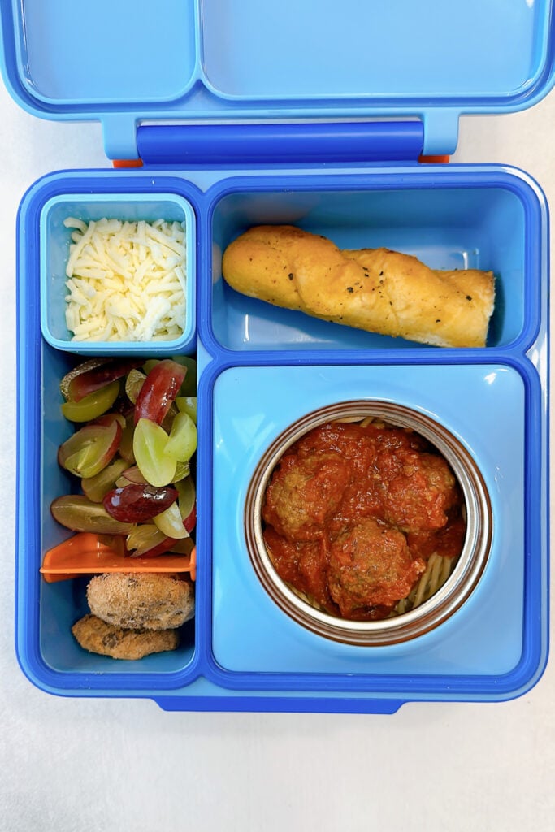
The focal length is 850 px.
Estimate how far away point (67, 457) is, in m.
0.36
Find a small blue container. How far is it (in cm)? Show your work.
Pixel: (60, 258)
Edges: (105, 353), (110, 194)
Span in the image = sqrt((110 - 105)^2 + (353 - 194)^2) = 159 px
True span: about 6.6 cm
Distance from the camera = focal length * true span / span in the image = 850 * 6.6 / 159 = 35.3 cm
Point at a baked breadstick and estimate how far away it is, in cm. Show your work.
Pixel: (362, 285)
Edges: (224, 253), (489, 318)
Span in the image = sqrt((489 - 224)^2 + (318 - 253)^2) = 273 px
True span: about 11.7 cm
Distance from the camera = focal length * true span / span in the image = 850 * 11.7 / 273 = 36.4 cm
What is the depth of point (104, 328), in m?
0.36
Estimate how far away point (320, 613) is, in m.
0.34
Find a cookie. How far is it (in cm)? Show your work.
Pixel: (141, 600)
Edges: (87, 595), (194, 604)
Span in the image = sqrt((194 - 87)^2 + (604 - 595)^2) = 107 px
True span: about 4.4 cm
Distance from the camera = focal length * true span / span in the image = 850 * 4.4 / 107 = 35.0 cm
